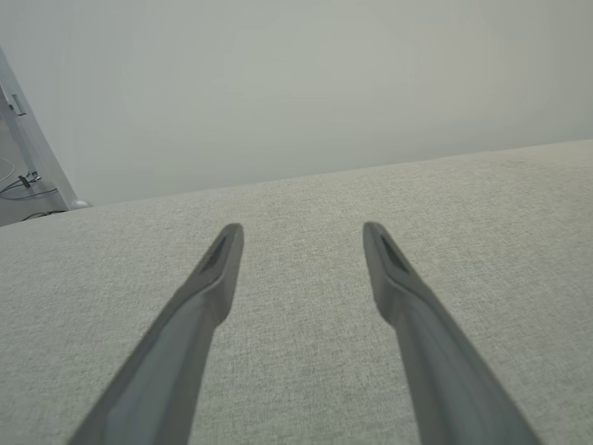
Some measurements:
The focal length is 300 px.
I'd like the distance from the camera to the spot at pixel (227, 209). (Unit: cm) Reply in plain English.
From the viewpoint of this photo, the spot at pixel (227, 209) is 31.6 cm away.

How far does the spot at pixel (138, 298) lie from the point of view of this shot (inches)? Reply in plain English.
From the viewpoint of this photo, the spot at pixel (138, 298) is 8.6 in away.

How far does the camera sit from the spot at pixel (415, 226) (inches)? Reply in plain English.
From where the picture was taken, the spot at pixel (415, 226) is about 10.4 in away.

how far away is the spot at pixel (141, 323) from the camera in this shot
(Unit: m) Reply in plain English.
The spot at pixel (141, 323) has a depth from the camera of 0.201 m.

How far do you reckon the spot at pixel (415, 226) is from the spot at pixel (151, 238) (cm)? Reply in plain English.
The spot at pixel (151, 238) lies at a distance from the spot at pixel (415, 226) of about 24.1 cm.

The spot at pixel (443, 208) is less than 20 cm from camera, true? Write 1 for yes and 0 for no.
0

